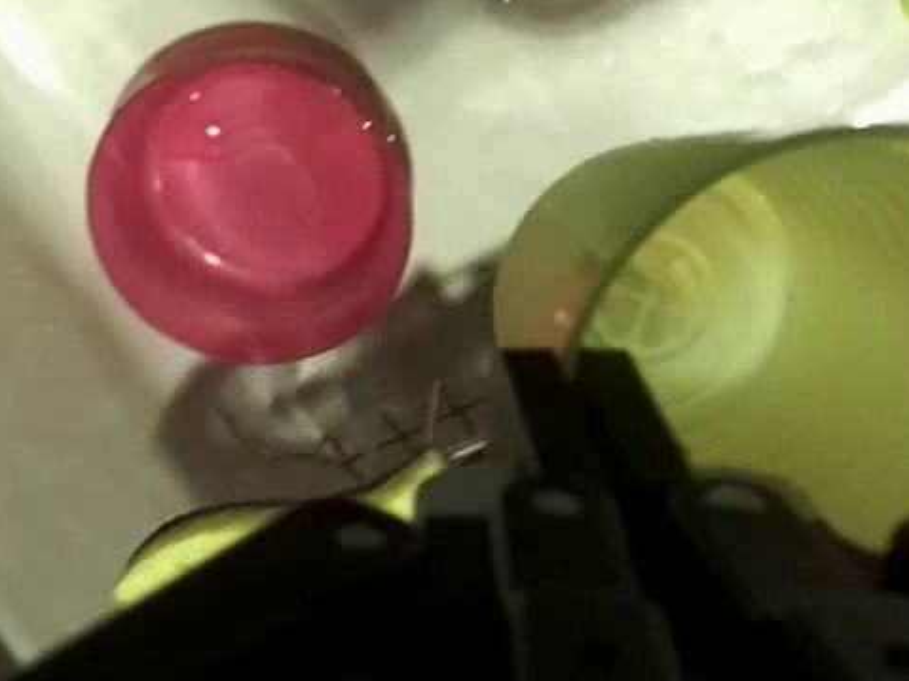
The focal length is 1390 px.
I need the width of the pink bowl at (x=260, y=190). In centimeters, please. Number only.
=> 12.4
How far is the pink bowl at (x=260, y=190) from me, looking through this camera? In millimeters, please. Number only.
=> 544
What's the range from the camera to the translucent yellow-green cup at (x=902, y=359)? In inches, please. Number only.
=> 8.8
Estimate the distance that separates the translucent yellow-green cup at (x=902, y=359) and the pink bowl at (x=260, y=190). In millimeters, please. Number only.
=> 344
